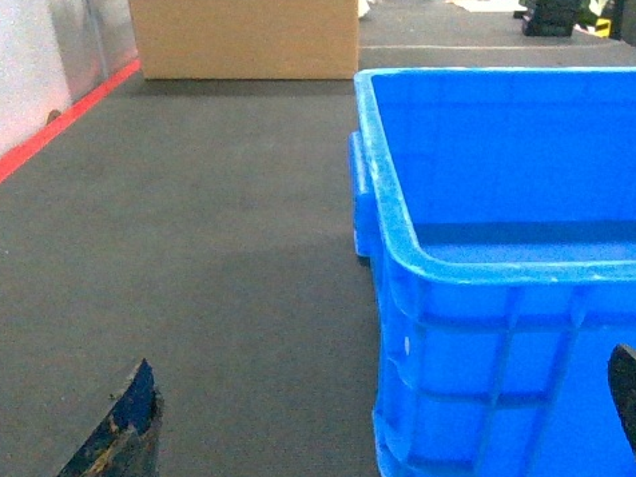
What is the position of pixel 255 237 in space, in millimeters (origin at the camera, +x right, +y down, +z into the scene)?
(-65, -1, 577)

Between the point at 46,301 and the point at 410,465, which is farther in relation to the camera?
the point at 46,301

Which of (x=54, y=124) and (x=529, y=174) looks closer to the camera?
(x=529, y=174)

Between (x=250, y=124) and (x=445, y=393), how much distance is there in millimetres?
714

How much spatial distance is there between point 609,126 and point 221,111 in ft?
2.147

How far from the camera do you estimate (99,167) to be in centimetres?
75.8

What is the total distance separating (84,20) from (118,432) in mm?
1201

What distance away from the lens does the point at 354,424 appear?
1.174 ft

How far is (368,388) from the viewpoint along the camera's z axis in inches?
15.11

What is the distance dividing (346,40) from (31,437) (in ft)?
3.169

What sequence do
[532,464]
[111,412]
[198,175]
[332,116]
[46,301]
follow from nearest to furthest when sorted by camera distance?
[111,412] → [532,464] → [46,301] → [198,175] → [332,116]

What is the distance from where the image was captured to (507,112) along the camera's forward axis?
0.498 m

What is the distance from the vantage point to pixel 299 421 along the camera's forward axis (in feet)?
1.182

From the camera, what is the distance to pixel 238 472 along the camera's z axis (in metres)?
0.329

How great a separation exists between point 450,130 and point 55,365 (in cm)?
39.2

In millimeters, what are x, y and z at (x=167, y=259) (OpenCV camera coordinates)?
(-149, 22, 543)

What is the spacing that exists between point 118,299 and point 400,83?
31.7cm

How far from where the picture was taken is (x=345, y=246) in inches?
21.78

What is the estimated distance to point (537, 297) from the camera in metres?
0.223

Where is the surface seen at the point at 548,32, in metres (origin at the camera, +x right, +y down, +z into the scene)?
(0.685, -0.613, 1.597)

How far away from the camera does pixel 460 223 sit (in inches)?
22.01

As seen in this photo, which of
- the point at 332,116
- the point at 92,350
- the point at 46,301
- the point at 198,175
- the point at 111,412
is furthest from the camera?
the point at 332,116

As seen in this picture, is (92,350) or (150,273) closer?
(92,350)
